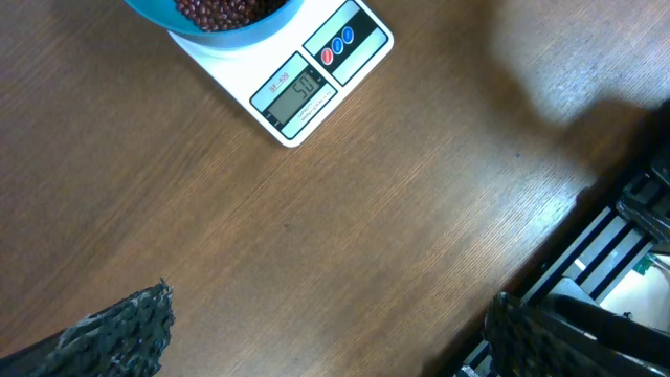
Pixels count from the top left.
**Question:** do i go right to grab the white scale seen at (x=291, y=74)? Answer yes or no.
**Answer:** no

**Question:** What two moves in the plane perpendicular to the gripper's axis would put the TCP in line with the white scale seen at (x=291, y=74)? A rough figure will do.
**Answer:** 4 centimeters left, 3 centimeters up

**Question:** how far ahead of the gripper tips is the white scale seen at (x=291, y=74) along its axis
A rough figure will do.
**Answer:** roughly 27 centimeters

